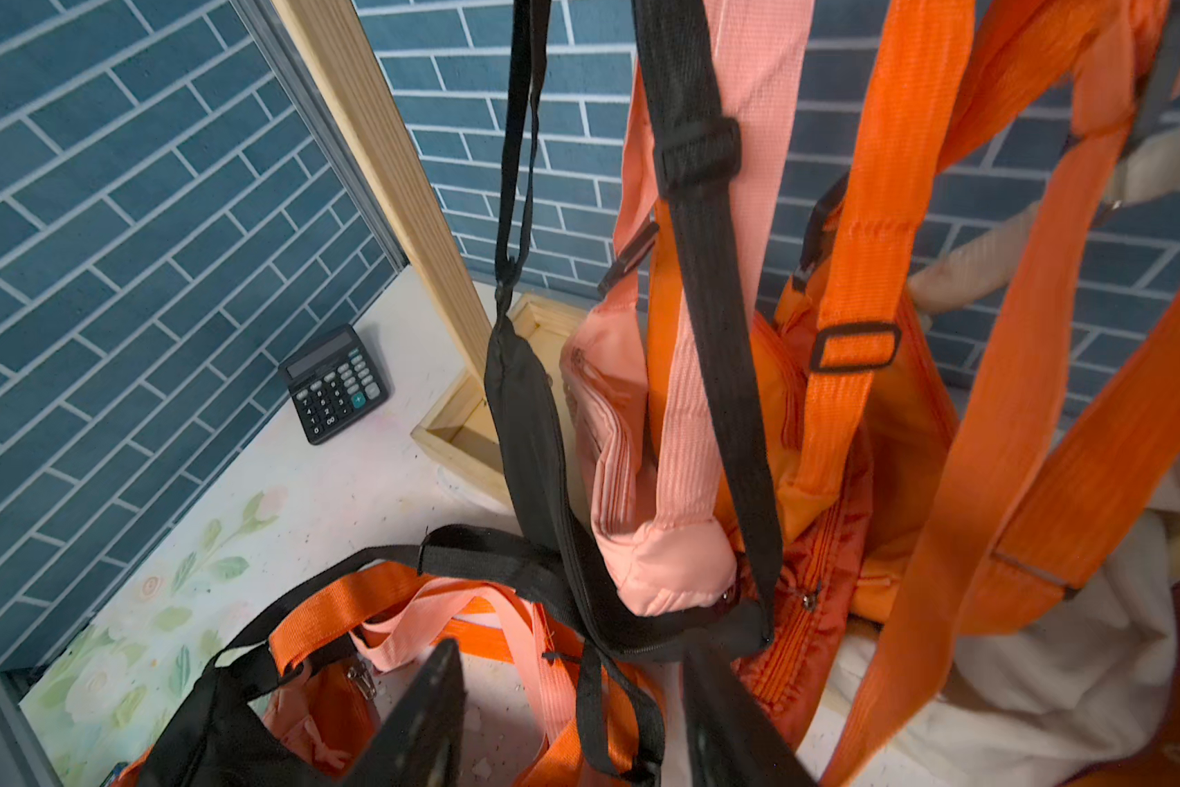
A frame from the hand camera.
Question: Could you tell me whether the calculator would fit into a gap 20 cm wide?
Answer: yes

